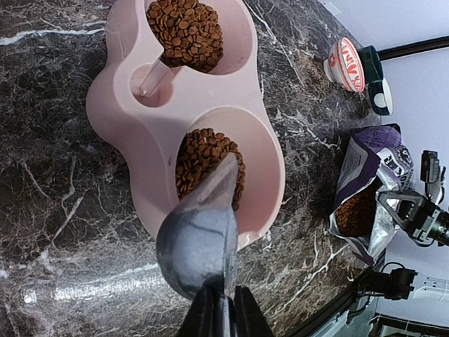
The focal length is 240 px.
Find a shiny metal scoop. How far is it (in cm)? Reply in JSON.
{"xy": [197, 239], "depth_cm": 8.9}
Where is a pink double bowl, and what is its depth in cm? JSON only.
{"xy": [144, 104], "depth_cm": 17.5}
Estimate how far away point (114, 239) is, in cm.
19.1
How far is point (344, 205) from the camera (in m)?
0.398
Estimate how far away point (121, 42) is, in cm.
17.5
